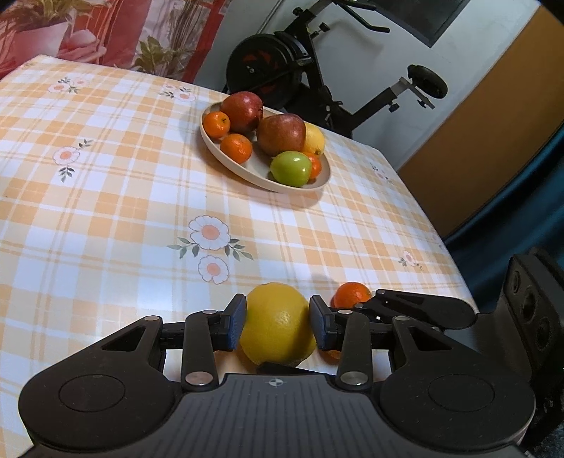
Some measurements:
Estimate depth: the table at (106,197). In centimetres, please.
20.0

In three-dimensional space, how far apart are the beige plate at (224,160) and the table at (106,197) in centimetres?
13.2

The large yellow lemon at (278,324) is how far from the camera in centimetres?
14.2

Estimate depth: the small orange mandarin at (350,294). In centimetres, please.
23.8

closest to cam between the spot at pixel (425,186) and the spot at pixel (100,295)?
spot at pixel (100,295)

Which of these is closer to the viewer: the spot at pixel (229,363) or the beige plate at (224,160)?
spot at pixel (229,363)

